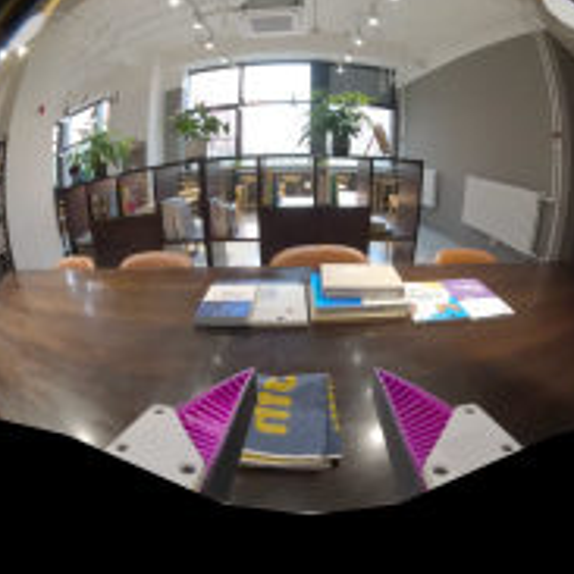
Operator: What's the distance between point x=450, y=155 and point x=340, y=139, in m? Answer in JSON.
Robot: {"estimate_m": 3.050}
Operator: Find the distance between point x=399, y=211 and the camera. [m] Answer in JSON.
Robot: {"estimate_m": 2.064}
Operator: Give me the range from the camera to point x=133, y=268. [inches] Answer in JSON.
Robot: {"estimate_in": 43.6}
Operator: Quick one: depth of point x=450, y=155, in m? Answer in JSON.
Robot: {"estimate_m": 3.421}
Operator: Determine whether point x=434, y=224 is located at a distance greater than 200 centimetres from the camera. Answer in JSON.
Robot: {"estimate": true}
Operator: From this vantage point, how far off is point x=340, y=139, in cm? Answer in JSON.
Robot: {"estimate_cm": 163.1}
